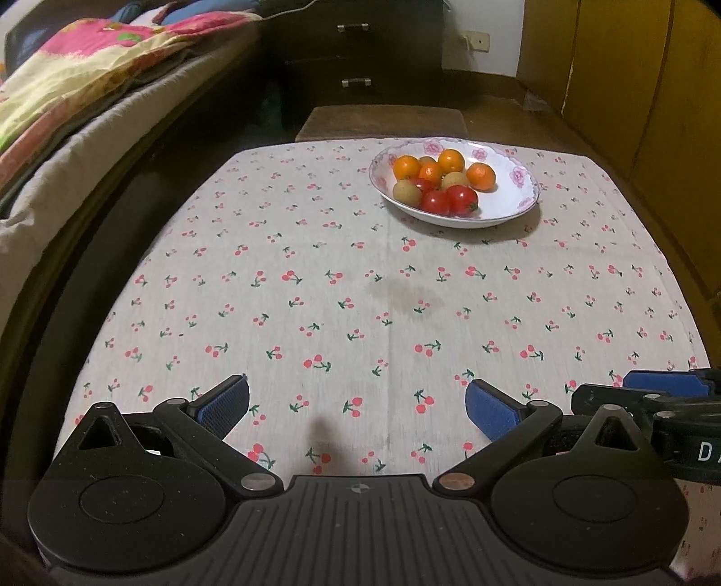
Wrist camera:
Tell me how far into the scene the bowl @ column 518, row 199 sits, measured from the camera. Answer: 12.8 inches
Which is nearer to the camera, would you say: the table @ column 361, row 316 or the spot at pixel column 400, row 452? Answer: The spot at pixel column 400, row 452
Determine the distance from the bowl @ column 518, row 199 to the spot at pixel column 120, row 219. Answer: 18.0 inches
